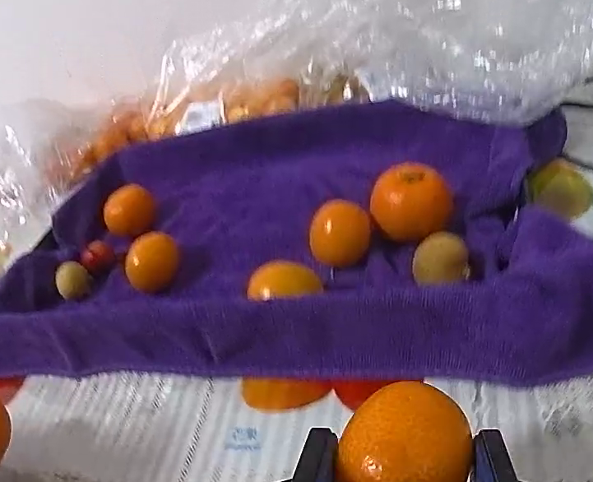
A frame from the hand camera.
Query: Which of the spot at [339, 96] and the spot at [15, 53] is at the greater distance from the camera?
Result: The spot at [15, 53].
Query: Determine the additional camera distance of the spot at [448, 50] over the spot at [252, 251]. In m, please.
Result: Approx. 0.048 m.
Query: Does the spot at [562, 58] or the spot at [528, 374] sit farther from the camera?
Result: The spot at [562, 58].
